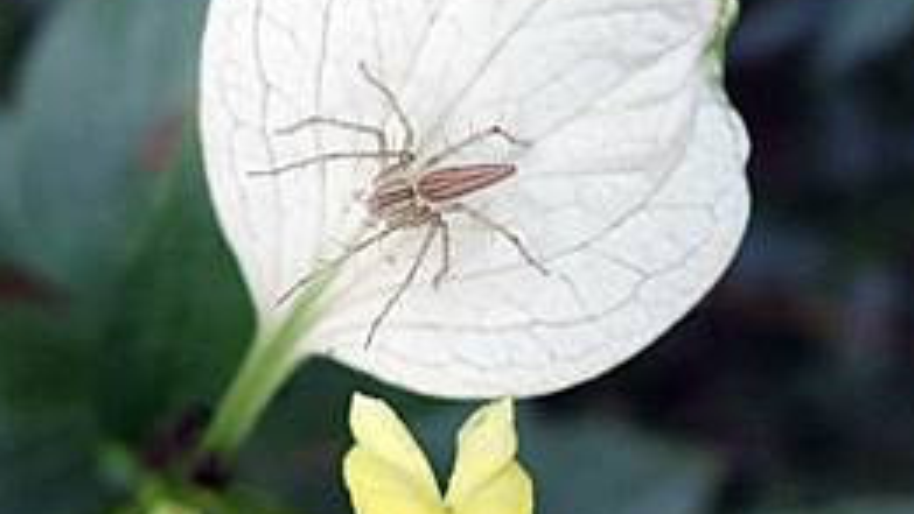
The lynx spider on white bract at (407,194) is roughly 0.6 inches across.
